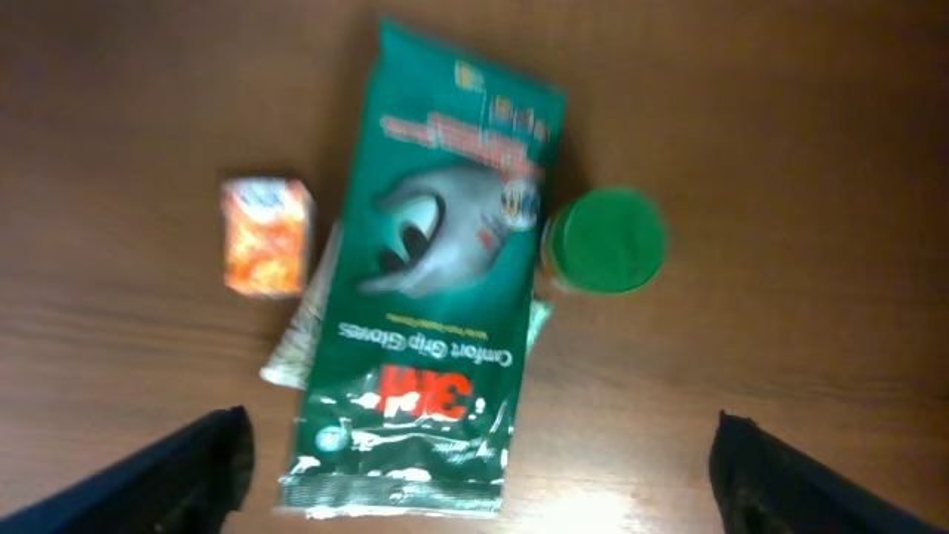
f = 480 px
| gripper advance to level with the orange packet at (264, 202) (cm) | 24 |
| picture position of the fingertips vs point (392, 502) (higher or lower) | higher |
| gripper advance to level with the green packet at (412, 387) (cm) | 16 |
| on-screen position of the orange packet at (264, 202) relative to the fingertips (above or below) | above |
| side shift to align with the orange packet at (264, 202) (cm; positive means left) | +14 |
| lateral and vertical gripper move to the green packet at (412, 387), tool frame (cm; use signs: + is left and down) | [+4, +12] |
